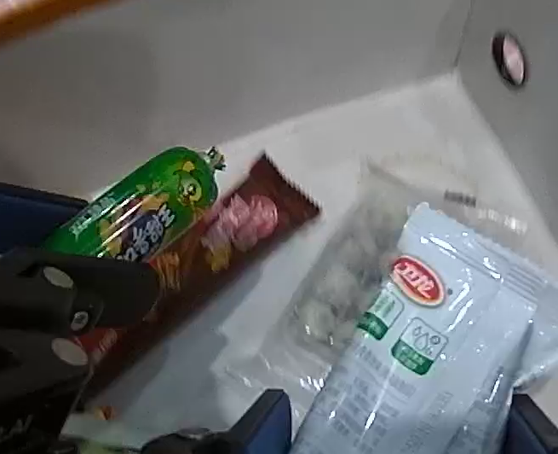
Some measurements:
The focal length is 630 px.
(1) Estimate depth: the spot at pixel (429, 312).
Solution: 12.9 centimetres
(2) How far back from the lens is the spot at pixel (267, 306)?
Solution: 24.1 centimetres
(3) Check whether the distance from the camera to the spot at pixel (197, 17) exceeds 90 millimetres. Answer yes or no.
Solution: Yes
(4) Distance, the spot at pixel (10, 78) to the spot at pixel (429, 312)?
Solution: 13.9 centimetres
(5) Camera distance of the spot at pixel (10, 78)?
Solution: 17.8 centimetres
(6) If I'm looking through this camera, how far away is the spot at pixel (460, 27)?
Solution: 23.4 centimetres
